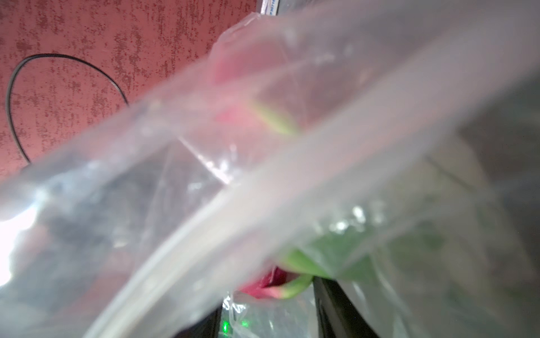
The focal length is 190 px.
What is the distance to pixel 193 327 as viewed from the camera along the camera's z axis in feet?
0.204

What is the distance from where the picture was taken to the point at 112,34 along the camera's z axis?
17.65 inches

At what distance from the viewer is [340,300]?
0.222 ft

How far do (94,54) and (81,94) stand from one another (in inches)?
3.71

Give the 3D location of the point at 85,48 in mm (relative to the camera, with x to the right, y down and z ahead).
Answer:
(-422, -253, 439)

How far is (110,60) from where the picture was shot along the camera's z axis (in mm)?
458

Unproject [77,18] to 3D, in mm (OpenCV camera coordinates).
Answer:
(-426, -307, 423)

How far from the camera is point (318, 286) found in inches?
3.17

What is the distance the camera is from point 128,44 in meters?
0.462

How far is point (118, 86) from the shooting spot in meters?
0.475

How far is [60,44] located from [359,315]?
0.682 meters

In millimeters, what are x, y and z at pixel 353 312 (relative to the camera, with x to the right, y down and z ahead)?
(29, 46, 63)

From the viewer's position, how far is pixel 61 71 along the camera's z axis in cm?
43.4

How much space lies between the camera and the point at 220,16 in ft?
1.670

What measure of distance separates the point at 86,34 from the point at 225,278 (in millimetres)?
599

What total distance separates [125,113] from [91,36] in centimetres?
16.9
